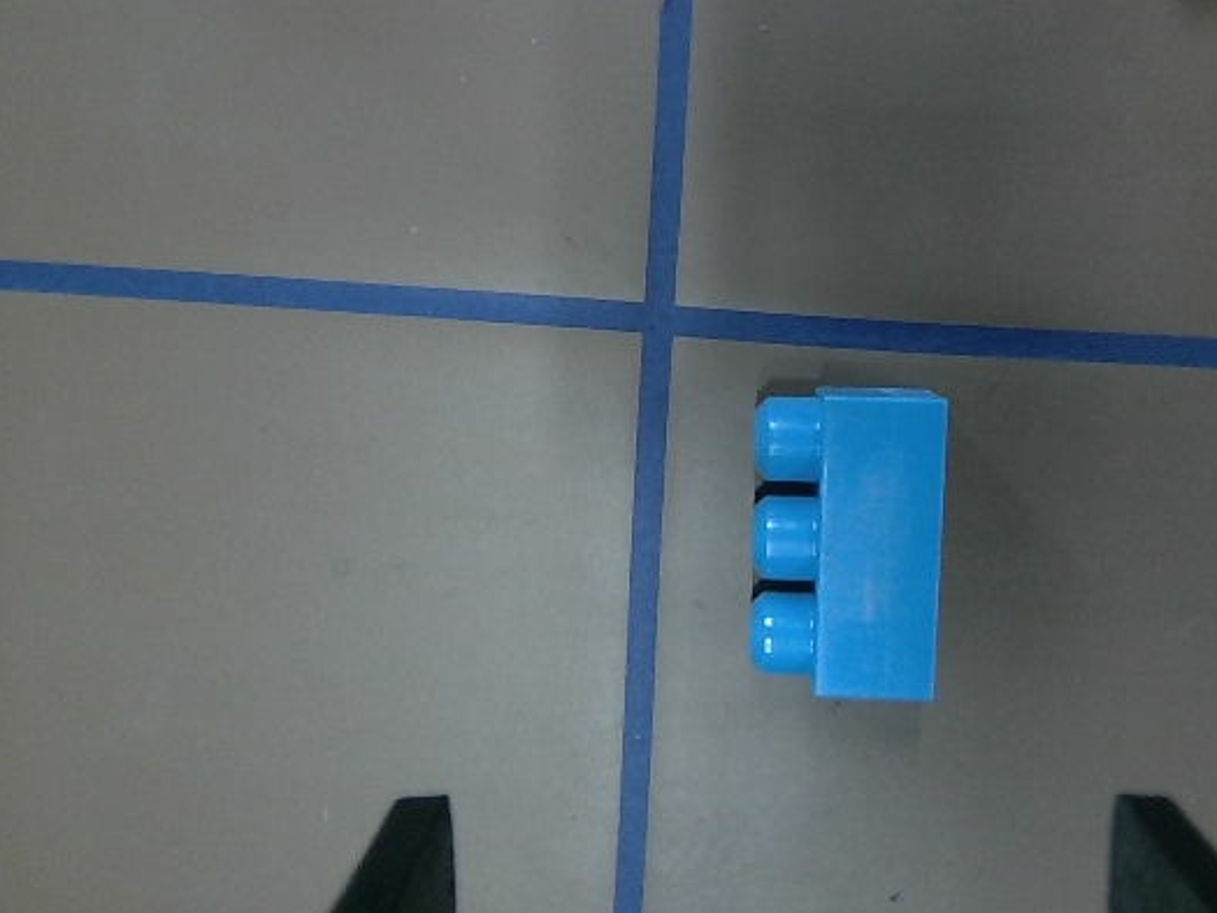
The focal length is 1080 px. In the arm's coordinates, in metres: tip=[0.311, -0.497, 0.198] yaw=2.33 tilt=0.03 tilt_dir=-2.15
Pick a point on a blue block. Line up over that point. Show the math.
Blue block: at (851, 572)
Spot straight below the gripper: (753, 560)
Gap right in the image ≈ 0.030 m
Gap up in the image ≈ -0.002 m
Image right, in the arm's axes = (cos(yaw), sin(yaw)) = (cos(2.33), sin(2.33)) = (-0.688, 0.725)
Image up, in the arm's axes = (-sin(yaw), cos(yaw)) = (-0.725, -0.688)
Move = gap right * image right + gap up * image up = 0.030 * (-0.688, 0.725) + (-0.002) * (-0.725, -0.688) = (-0.019, 0.023) m
Target = tip + move = (0.311, -0.497) + (-0.019, 0.023) = (0.292, -0.474) m
Length of the move = sqrt((-0.019)^2 + 0.023^2) = 0.030 m
Lined up before the move (within 0.02 m)? 0.030 >= 0.02, so no
